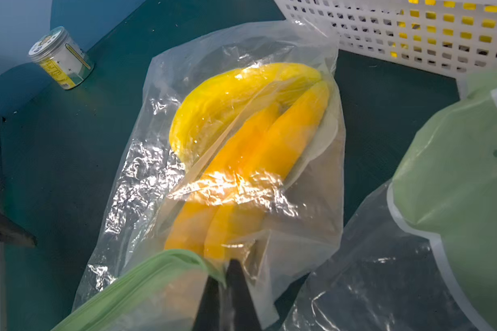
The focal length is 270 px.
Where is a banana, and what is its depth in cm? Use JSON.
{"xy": [221, 96], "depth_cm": 25.1}
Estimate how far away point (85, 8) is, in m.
0.641
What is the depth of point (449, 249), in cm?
15.1
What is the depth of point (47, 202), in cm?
37.7
